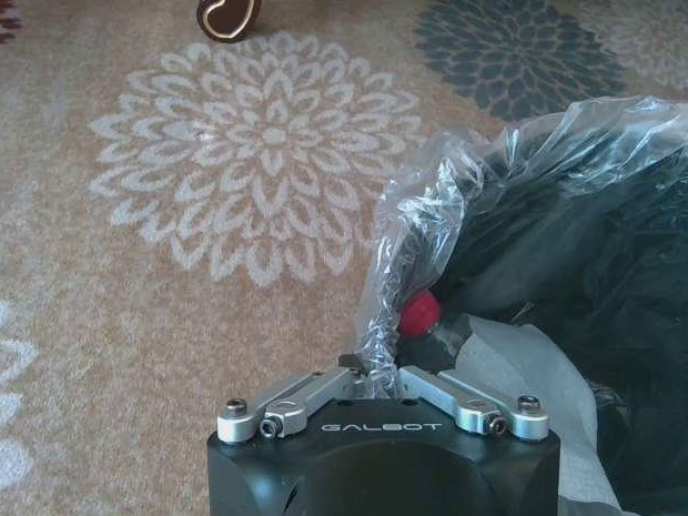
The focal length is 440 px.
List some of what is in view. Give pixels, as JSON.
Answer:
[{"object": "small red scrap", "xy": [420, 313]}, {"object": "plastic liner", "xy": [432, 211]}]

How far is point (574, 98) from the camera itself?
734 mm

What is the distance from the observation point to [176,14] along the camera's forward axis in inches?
27.48

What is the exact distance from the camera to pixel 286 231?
1.726 feet

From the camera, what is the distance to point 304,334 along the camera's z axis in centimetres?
46.6

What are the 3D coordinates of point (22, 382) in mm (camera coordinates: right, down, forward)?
(-299, 116, 405)

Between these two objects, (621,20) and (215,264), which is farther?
(621,20)

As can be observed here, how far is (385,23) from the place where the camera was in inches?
30.05

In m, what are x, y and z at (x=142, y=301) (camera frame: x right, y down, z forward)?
(-0.212, 0.046, 0.459)

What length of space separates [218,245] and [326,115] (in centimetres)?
25.9

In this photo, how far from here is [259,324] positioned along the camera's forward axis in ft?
1.523

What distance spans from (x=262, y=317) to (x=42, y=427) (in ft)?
0.716

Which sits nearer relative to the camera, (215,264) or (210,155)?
(215,264)

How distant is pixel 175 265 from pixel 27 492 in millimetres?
237

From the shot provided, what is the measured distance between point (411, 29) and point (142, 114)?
47.3 centimetres

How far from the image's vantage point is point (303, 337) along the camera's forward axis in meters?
0.464

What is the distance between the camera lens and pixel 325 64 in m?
0.687

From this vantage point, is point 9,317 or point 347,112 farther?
point 347,112
